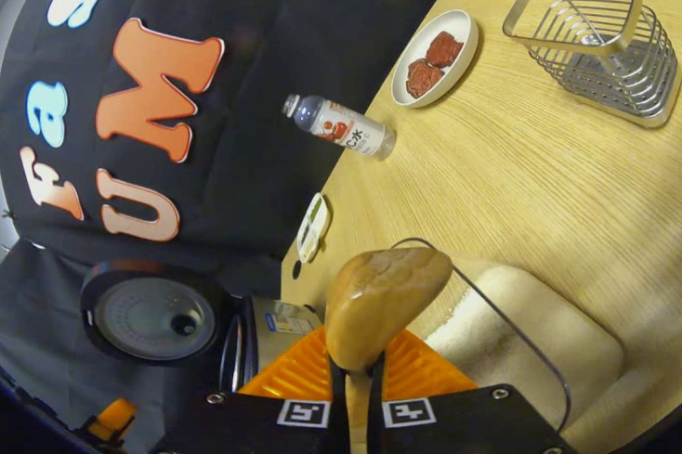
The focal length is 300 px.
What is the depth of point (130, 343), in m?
0.299
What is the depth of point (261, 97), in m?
0.619
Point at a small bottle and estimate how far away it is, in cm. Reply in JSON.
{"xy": [316, 113], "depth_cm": 41.7}
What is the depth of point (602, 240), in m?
0.143
